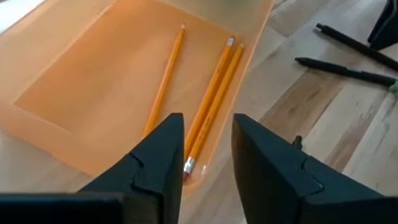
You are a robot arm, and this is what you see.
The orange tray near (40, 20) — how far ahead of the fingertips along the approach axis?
7.5 inches
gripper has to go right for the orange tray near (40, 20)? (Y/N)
N
